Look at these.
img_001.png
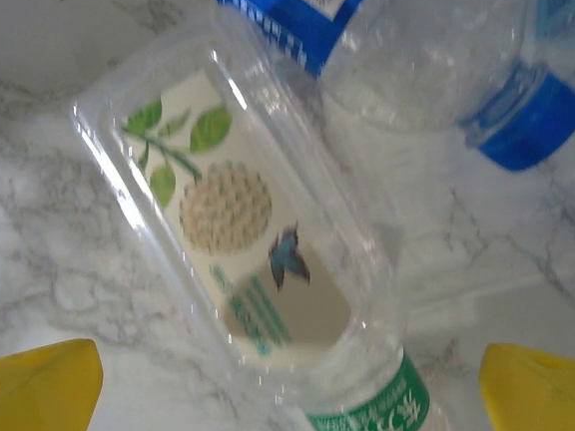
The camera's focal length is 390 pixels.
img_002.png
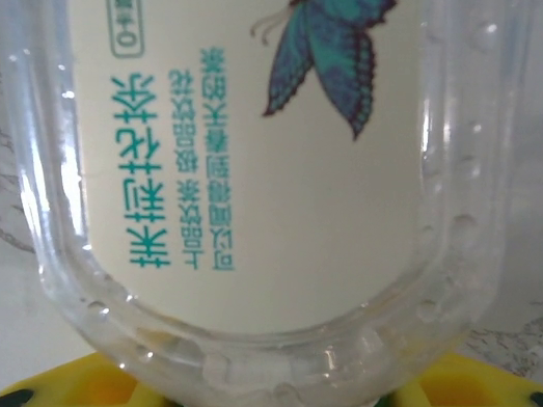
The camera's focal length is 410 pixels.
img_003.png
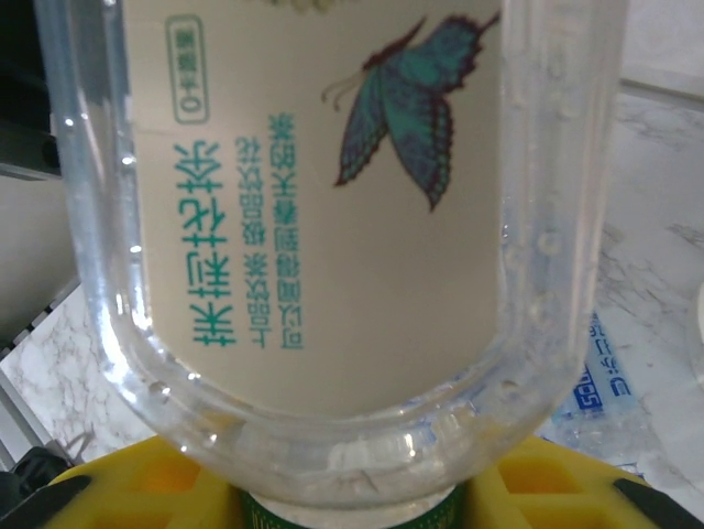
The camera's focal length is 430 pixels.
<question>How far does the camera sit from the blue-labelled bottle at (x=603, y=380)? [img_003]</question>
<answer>31.8 cm or so.</answer>
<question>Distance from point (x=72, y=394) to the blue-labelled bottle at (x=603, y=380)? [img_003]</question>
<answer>I'd say 52.2 cm.</answer>
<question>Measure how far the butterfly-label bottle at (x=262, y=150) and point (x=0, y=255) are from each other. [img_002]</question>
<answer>About 8.6 cm.</answer>
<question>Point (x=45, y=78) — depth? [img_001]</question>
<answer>About 16.0 cm from the camera.</answer>
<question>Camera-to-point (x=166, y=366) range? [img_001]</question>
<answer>Estimated at 16.1 cm.</answer>
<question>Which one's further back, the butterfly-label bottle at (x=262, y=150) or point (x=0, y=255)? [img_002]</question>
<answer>The more distant is point (x=0, y=255).</answer>
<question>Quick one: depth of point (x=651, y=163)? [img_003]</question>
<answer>That's 46.8 cm.</answer>
